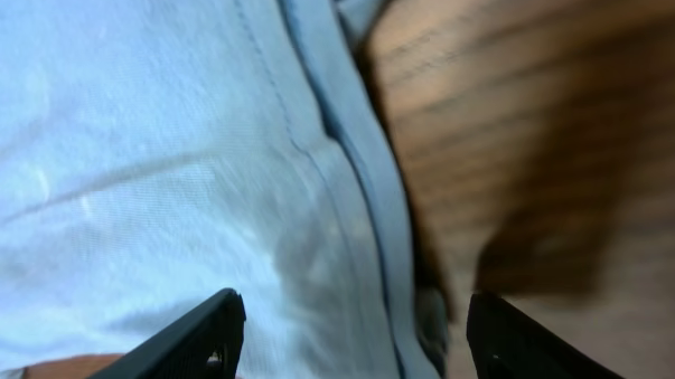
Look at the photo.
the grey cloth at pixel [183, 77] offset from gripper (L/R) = left: 0.051 metres
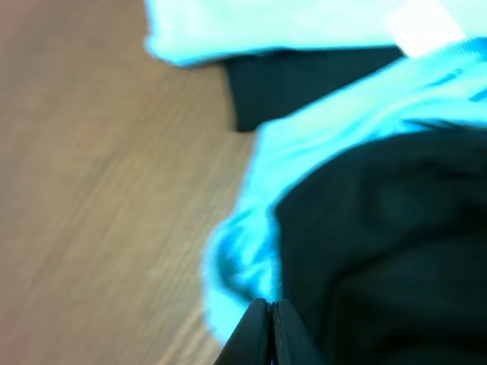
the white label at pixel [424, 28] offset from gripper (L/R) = right: 0.086 metres
